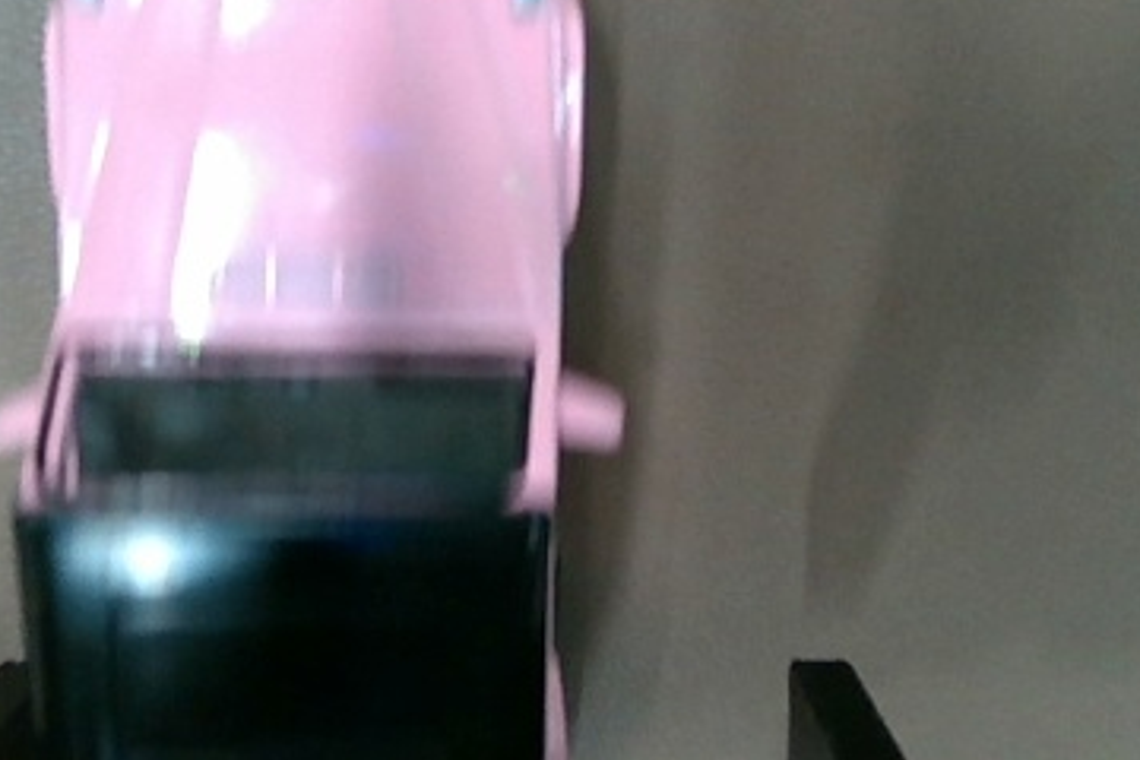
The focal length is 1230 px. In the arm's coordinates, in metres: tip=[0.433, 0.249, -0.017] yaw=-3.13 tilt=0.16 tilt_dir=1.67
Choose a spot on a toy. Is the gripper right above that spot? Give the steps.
Toy: at (311, 159)
Spot straight below the gripper: (429, 683)
Offset right in the image ~ -0.007 m
Offset up in the image ~ 0.077 m
Image right, in the arm's axes = (cos(yaw), sin(yaw)) = (cos(-3.13), sin(-3.13)) = (-1.000, -0.012)
Image up, in the arm's axes = (-sin(yaw), cos(yaw)) = (0.012, -1.000)
Move = offset right * image right + offset up * image up = -0.007 * (-1.000, -0.012) + 0.077 * (0.012, -1.000) = (0.008, -0.077) m
Target = tip + move = (0.433, 0.249) + (0.008, -0.077) = (0.441, 0.172) m
Length of the move = sqrt(0.008**2 + (-0.077)**2) = 0.077 m
Lined up (within 0.02 m)? 0.077 >= 0.02, so no
